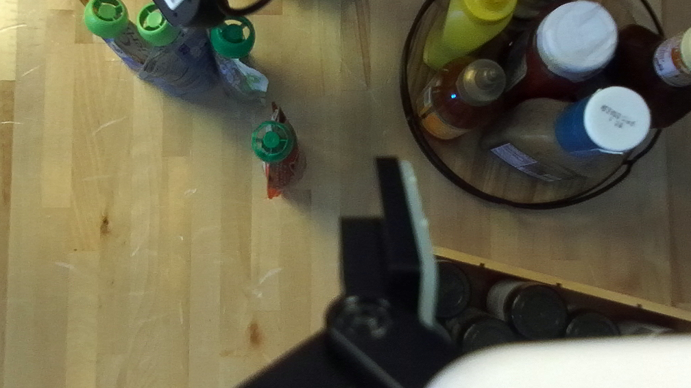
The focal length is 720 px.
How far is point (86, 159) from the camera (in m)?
0.680
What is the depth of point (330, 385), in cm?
10.9
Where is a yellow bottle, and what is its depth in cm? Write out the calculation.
Pixel: (482, 0)
Edge pixels: (448, 7), (494, 35)
Size in the image = sqrt((494 - 448)**2 + (35 - 7)**2) = 54 px
Actual size ~ 4.1 cm
Depth = focal length * actual size / size in the image = 720 * 4.1 / 54 = 54.7 cm
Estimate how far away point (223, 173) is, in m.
0.680
